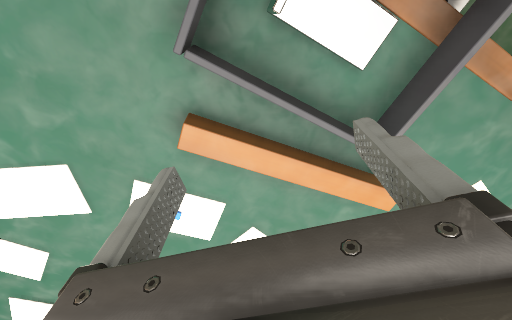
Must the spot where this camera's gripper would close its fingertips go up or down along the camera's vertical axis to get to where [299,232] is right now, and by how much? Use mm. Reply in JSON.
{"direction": "down", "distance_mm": 20}

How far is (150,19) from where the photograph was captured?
0.256 meters

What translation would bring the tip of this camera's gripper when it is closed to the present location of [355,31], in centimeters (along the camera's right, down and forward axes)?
(10.3, -13.8, 11.2)

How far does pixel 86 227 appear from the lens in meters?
0.402

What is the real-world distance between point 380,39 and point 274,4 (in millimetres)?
144

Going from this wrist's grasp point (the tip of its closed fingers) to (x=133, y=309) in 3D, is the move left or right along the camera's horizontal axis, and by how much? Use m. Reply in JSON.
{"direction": "left", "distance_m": 0.033}

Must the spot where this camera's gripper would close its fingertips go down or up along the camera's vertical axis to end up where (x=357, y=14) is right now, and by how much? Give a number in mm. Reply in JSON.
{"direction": "up", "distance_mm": 151}

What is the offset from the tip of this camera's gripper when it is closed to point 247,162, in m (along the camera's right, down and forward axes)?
(-0.015, 0.004, 0.158)

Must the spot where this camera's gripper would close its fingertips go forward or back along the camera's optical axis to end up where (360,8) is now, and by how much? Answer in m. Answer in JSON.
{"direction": "forward", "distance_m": 0.101}

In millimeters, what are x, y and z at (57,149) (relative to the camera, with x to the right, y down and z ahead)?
(-265, -14, 327)

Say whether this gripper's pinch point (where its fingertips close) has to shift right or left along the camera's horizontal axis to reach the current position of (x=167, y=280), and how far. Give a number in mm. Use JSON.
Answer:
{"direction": "left", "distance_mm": 27}

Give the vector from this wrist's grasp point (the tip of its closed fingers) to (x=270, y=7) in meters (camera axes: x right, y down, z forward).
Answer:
(0.008, -0.129, 0.056)

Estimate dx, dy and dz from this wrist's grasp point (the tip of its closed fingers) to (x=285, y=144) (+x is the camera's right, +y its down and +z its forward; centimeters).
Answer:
(3.7, -2.0, 18.8)

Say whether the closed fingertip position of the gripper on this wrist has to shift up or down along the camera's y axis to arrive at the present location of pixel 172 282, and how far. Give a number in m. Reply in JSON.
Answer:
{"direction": "down", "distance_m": 0.032}

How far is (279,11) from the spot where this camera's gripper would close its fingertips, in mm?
126

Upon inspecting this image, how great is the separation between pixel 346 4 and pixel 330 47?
1.64 inches

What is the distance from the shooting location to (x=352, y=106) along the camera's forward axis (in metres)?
0.317

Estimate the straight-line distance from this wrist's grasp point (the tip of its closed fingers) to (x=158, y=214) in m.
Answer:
0.067

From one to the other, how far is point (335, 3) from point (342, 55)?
52 mm

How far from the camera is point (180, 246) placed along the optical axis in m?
0.437
